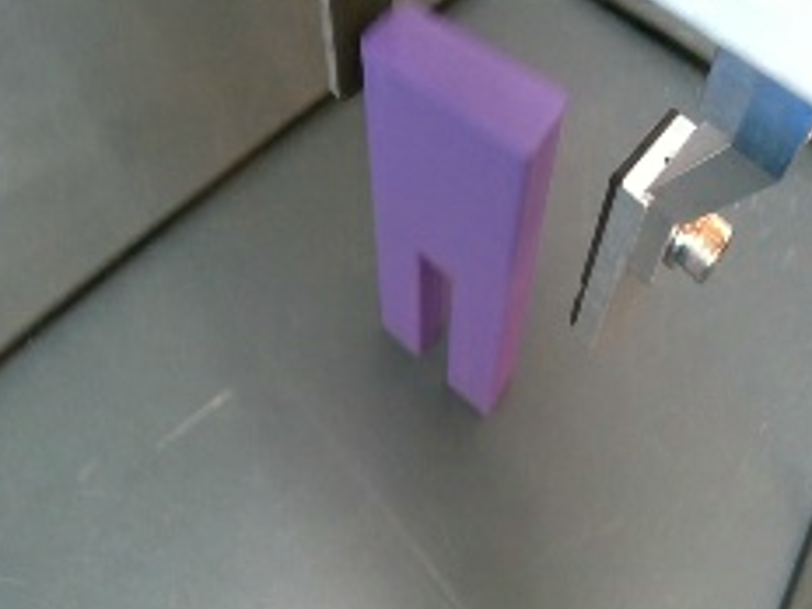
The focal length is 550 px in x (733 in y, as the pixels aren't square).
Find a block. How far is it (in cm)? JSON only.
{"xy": [463, 138], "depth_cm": 13.8}
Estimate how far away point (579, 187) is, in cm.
26.2
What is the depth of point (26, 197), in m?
0.210
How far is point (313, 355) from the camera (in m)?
0.217
